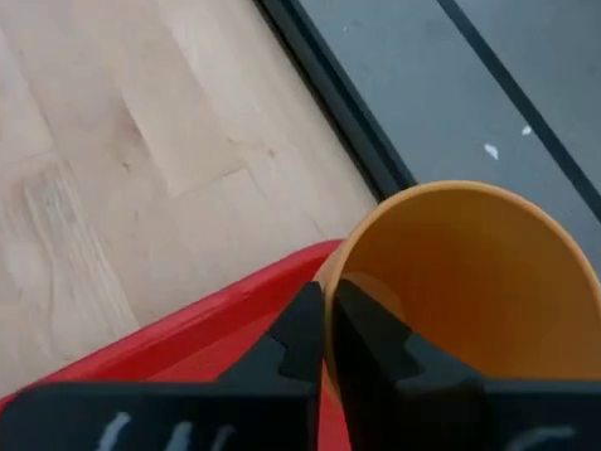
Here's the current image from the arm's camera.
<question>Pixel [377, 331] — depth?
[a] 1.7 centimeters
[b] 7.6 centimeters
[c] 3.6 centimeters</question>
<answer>[b]</answer>
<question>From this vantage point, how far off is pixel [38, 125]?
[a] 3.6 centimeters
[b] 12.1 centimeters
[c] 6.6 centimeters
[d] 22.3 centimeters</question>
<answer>[d]</answer>
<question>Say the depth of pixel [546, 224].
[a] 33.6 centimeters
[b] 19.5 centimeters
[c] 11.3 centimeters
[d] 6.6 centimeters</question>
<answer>[c]</answer>
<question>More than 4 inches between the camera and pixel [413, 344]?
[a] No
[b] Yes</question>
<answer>[a]</answer>
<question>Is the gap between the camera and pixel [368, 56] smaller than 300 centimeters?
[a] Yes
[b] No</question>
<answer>[a]</answer>
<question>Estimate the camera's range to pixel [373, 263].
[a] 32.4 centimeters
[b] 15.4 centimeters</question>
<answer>[b]</answer>
